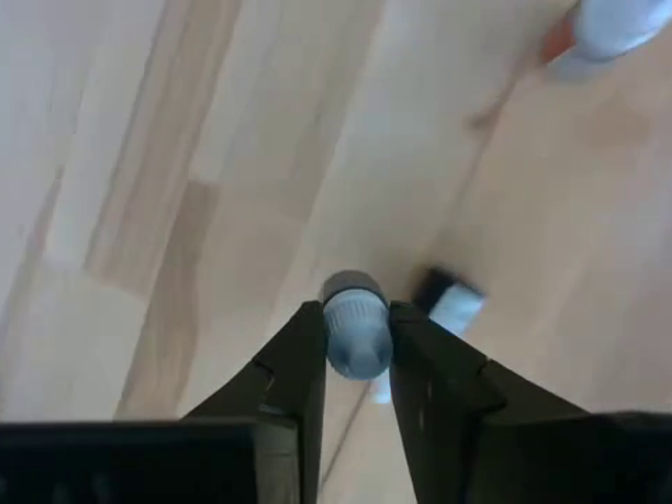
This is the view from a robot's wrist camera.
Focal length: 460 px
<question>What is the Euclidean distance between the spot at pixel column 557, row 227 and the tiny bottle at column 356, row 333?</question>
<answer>Roughly 0.088 metres</answer>
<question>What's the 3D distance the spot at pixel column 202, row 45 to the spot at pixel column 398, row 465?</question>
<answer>Roughly 0.161 metres</answer>
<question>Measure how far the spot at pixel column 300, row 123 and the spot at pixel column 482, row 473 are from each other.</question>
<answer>Roughly 0.118 metres</answer>
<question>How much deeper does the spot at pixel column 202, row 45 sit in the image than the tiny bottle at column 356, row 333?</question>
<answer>Roughly 0.050 metres</answer>
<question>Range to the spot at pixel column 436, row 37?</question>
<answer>Roughly 0.143 metres</answer>
